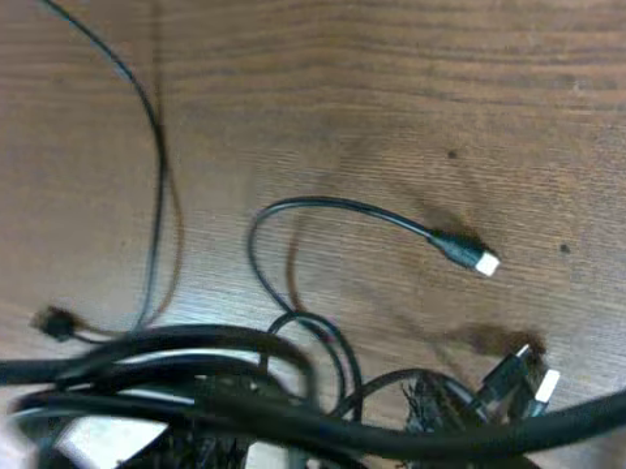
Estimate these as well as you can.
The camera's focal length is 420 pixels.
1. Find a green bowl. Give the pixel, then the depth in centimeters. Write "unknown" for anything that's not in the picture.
unknown
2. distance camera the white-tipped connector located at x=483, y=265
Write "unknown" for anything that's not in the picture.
Its depth is about 15.8 cm.
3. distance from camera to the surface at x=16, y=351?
32.5 cm, roughly.
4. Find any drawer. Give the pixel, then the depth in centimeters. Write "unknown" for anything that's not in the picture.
unknown
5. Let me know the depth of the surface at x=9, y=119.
Close to 27.9 cm.
